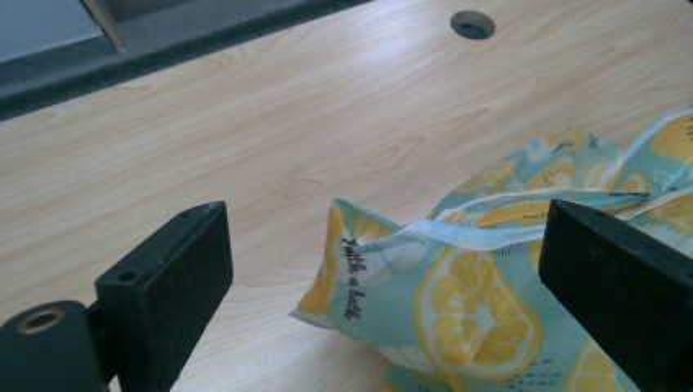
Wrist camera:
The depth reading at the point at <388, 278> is 5.4 in.
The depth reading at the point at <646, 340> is 2.6 in.
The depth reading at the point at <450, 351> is 5.1 in.
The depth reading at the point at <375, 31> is 14.7 in.
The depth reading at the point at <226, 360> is 9.0 in.
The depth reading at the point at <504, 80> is 13.5 in.
